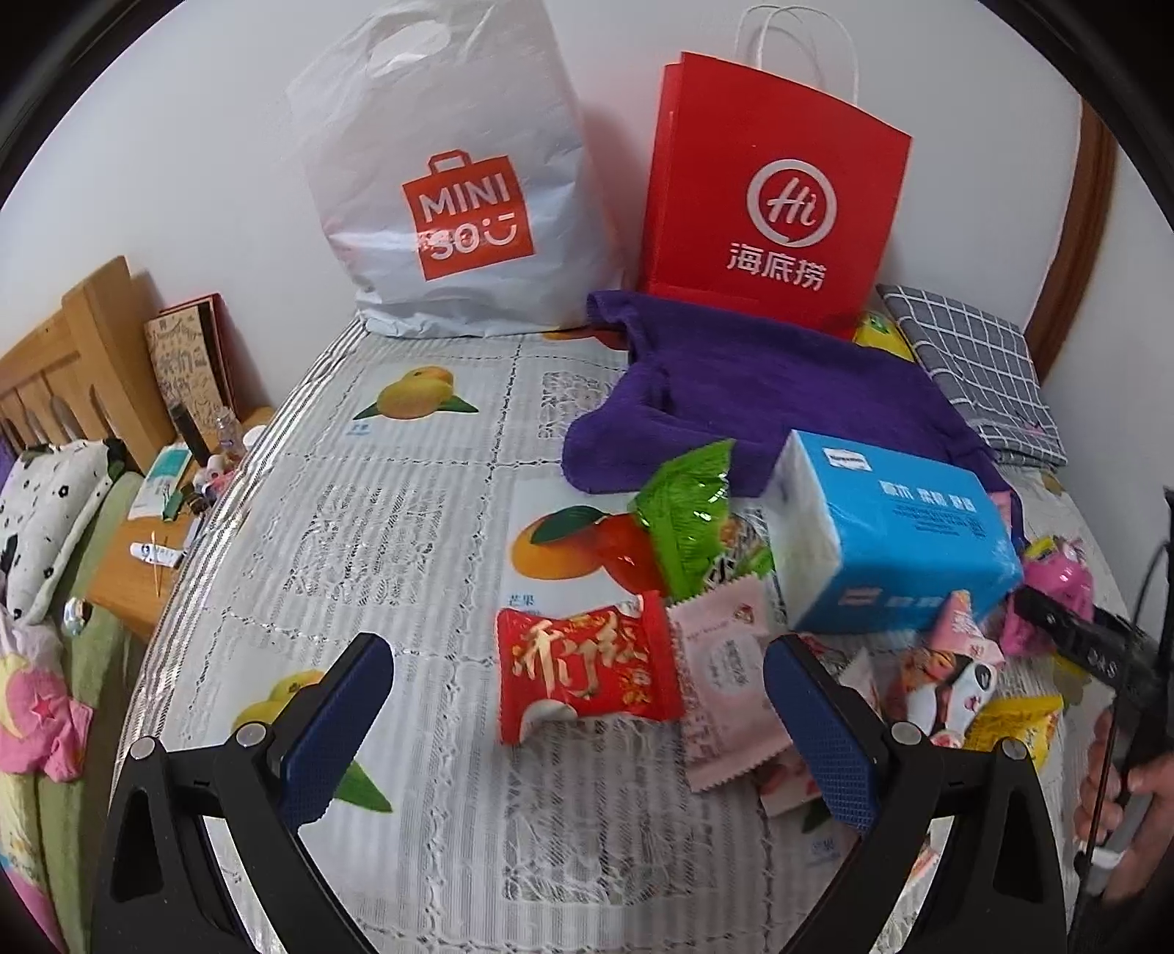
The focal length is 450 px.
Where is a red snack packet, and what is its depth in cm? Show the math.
Location: (605, 660)
Endpoints: (500, 678), (672, 651)
Size in the image = √((672 - 500)² + (678 - 651)²) = 174 px
Actual size ≈ 6.9 cm
Depth = focal length × actual size / size in the image = 450 × 6.9 / 174 = 17.8 cm
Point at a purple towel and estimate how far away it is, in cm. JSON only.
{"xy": [706, 376], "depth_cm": 34.6}
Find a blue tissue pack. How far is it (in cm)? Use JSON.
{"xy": [874, 531], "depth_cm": 16.8}
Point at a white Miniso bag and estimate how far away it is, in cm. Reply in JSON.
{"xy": [450, 177], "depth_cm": 25.7}
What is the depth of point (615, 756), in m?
0.157
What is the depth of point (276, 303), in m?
0.460
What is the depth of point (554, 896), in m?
0.115
